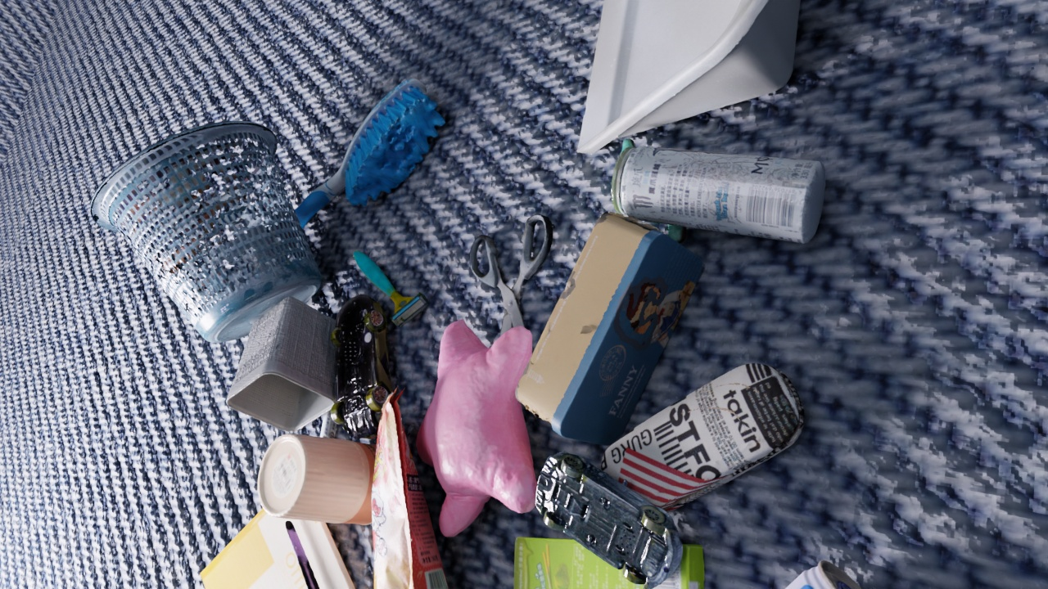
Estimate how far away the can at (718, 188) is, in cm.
55.7
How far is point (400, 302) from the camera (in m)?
0.82
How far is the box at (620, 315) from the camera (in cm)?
58.6
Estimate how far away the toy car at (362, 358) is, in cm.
80.3
